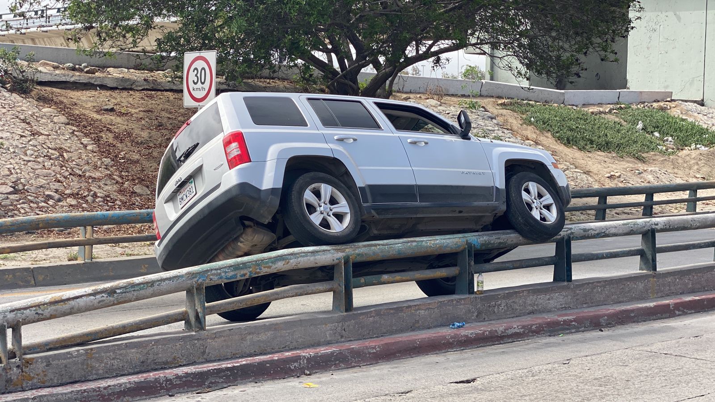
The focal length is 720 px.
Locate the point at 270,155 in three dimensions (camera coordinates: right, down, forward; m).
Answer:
(-0.75, -0.39, 6.20)

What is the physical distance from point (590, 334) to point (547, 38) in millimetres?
14271

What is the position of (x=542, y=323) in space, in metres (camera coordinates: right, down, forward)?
(1.76, 1.16, 6.89)

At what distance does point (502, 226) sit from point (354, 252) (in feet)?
8.04

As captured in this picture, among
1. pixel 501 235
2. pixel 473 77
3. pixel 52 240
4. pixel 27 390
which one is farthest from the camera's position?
pixel 473 77

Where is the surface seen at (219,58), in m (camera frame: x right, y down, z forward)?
(-3.32, -3.42, 17.39)

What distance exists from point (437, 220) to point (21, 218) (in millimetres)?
6400

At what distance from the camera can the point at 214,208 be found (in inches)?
241

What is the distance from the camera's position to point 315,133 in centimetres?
665

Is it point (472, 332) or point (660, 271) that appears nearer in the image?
point (472, 332)

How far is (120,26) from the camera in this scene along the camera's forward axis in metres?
17.8

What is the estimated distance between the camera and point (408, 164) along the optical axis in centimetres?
707

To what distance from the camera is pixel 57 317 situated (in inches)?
184

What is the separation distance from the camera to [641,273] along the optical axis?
324 inches

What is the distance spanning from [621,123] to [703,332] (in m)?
24.7

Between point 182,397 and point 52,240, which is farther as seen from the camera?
point 52,240

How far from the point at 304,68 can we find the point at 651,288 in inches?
431

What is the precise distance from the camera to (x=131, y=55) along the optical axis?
21.8 metres

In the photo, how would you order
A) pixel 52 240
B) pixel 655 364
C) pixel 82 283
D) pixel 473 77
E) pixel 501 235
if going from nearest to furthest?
pixel 655 364 < pixel 501 235 < pixel 82 283 < pixel 52 240 < pixel 473 77

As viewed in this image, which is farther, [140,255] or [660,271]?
[140,255]

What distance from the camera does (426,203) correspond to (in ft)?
23.1

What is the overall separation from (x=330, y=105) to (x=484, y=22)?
11753mm

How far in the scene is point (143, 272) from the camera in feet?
37.6
